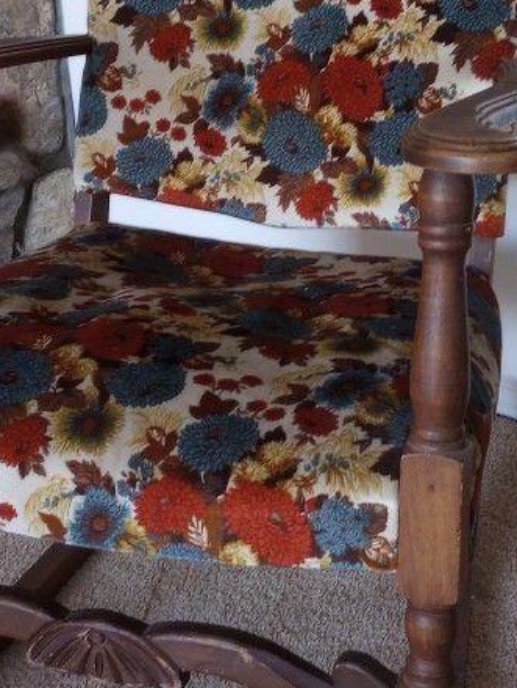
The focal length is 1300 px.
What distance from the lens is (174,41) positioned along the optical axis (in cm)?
142

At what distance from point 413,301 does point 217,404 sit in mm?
269

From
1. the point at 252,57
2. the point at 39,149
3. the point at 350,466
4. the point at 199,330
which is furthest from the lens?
the point at 39,149

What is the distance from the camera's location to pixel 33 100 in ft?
6.98

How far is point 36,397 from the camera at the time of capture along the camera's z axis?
1.06m

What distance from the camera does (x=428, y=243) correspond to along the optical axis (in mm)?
921

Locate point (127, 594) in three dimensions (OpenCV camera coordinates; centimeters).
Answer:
(-15, 29, 153)

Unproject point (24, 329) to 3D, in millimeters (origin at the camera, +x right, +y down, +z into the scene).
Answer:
(-207, -14, 1153)

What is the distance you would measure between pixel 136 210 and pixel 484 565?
0.87 metres

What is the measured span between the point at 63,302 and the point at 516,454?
2.61 feet

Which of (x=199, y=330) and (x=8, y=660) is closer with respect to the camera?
(x=199, y=330)

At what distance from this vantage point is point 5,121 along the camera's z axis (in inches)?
84.4

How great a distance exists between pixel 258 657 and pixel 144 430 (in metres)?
0.22

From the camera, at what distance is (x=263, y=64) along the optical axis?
1394 millimetres

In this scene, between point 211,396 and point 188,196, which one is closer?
point 211,396

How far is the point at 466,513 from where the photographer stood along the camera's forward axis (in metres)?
0.99

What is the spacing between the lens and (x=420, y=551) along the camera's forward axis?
978 millimetres

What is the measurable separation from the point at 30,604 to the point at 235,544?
0.23 meters

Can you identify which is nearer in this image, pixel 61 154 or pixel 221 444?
pixel 221 444

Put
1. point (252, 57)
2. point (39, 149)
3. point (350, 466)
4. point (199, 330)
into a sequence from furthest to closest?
point (39, 149)
point (252, 57)
point (199, 330)
point (350, 466)

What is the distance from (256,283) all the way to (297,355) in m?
0.22

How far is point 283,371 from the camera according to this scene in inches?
42.7

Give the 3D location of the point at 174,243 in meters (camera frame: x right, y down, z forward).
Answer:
(-0.09, -0.11, 1.43)
